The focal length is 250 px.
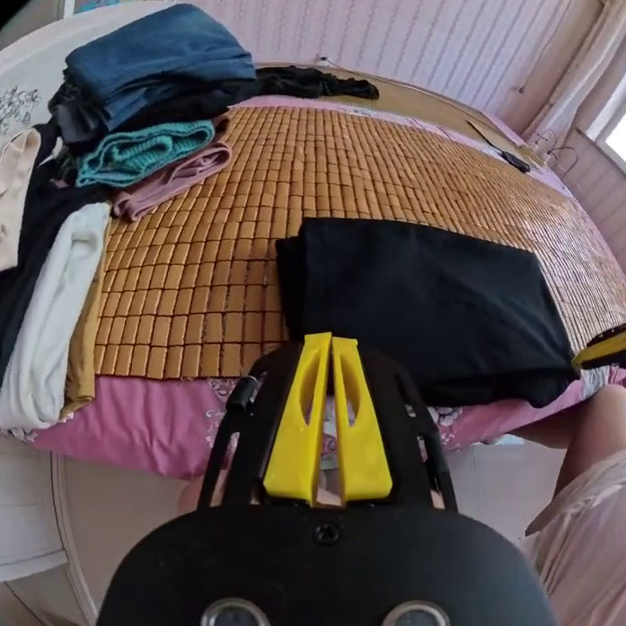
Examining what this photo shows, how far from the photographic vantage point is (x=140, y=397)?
248 millimetres

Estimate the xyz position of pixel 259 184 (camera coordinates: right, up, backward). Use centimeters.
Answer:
(-10.1, 23.4, -42.8)

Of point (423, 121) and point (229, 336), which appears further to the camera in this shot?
point (423, 121)

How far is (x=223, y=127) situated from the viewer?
15.03 inches

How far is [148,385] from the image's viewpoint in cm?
25.5

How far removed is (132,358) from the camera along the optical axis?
0.265m

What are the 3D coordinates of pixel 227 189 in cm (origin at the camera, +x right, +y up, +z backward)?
(-15.7, 22.5, -42.0)

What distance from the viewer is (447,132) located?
0.767 meters

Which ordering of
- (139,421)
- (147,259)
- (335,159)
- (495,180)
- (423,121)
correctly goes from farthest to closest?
(423,121)
(495,180)
(335,159)
(147,259)
(139,421)

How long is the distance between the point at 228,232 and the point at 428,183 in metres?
0.461

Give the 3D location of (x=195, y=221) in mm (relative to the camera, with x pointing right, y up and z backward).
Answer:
(-190, 149, -374)

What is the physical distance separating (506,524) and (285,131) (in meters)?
1.523

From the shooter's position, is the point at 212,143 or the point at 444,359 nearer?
the point at 444,359

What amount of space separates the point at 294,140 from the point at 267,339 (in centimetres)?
50.5

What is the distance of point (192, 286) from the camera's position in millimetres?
316

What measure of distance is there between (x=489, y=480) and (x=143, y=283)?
3.814ft

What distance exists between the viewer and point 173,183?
0.407 meters

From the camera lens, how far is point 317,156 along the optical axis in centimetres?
49.6

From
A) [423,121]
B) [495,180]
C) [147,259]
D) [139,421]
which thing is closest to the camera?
[139,421]

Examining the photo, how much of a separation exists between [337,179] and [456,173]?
1.266ft

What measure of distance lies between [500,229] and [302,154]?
19.28 inches

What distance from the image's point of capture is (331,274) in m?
0.296

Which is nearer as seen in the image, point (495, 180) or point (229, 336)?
point (229, 336)
